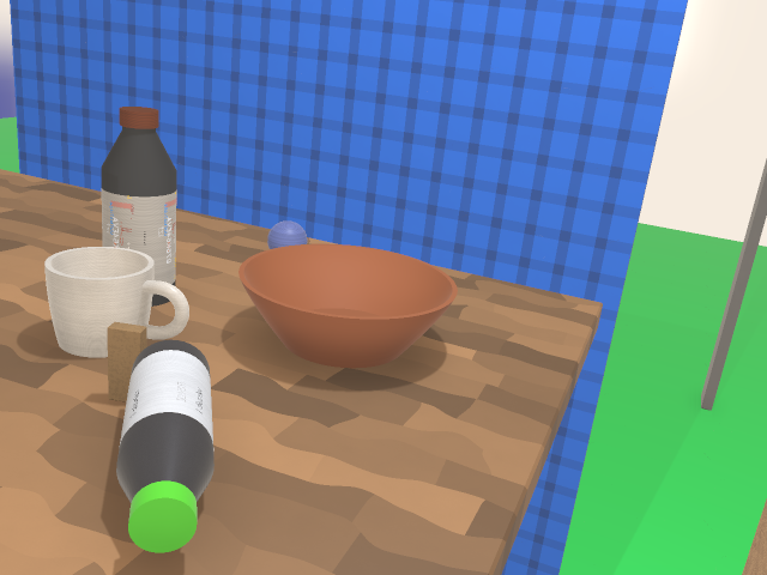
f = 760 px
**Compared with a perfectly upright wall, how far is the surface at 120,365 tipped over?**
0°

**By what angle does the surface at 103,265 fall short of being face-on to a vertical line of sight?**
87°

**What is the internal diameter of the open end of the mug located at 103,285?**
0.066 m

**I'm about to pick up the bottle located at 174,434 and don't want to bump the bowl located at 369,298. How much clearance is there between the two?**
0.069 m

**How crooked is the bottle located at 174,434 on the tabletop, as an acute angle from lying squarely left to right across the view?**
77°

